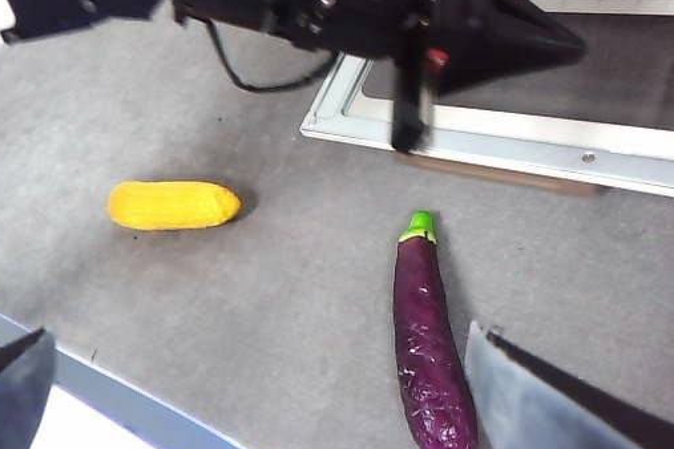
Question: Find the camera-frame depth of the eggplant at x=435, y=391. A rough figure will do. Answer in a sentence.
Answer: It's 35 cm away.

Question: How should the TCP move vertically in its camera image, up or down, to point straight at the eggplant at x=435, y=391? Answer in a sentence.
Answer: The gripper should go down.

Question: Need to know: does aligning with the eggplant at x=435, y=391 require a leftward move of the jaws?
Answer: nope

